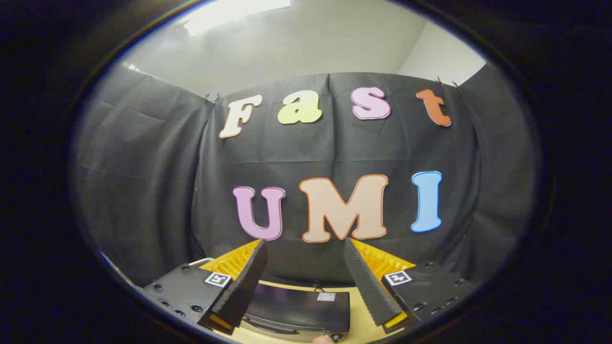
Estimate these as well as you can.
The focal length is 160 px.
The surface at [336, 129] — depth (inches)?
25.6 inches

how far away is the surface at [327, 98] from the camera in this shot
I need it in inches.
26.5 inches

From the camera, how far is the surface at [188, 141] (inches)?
28.8 inches

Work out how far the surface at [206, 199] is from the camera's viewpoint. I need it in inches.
28.7 inches

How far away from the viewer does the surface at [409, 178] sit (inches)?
22.1 inches

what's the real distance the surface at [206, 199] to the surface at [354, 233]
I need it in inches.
30.5 inches

